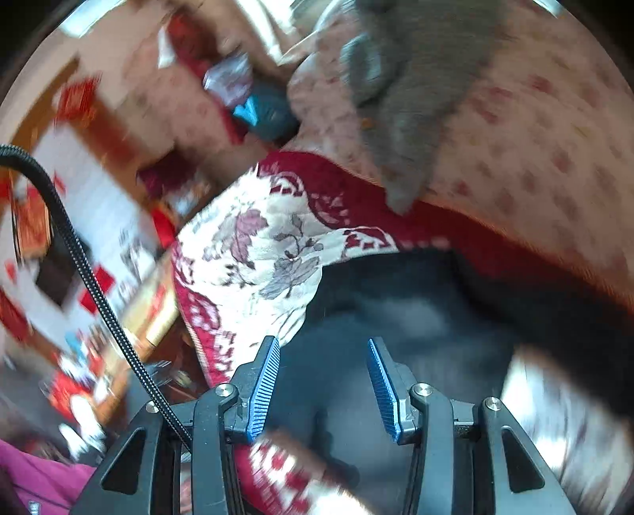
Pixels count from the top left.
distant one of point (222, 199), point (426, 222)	point (222, 199)
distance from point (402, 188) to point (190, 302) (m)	0.502
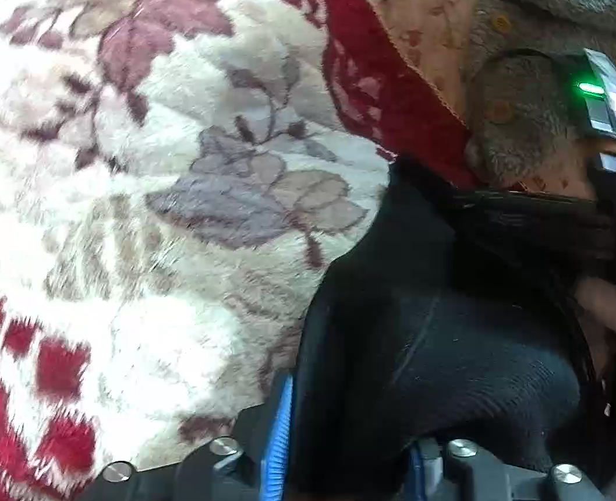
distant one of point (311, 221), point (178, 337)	point (311, 221)
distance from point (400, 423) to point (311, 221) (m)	0.136
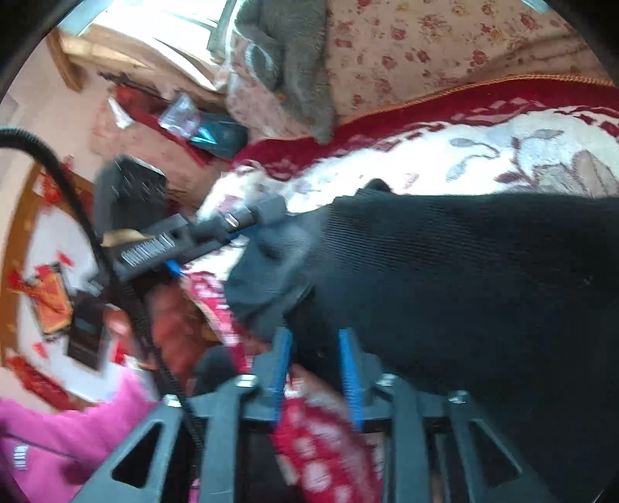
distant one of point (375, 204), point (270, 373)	point (375, 204)
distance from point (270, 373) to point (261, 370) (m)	0.004
